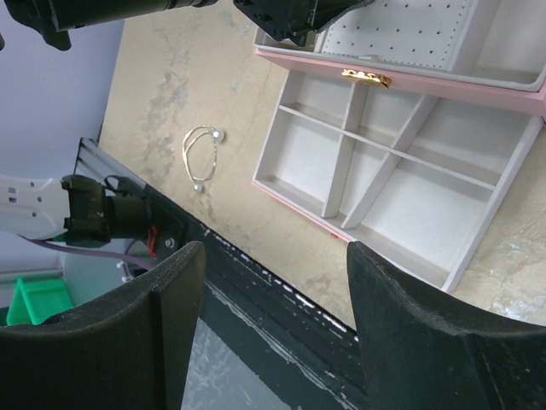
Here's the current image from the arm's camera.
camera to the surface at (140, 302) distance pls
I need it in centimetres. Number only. 8.5
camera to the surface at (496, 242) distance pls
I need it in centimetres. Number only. 27.1
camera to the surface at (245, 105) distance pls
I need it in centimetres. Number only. 45.2
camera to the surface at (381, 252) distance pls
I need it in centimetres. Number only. 30.6
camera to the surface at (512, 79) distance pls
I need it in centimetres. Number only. 23.1
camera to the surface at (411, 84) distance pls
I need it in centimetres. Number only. 25.2
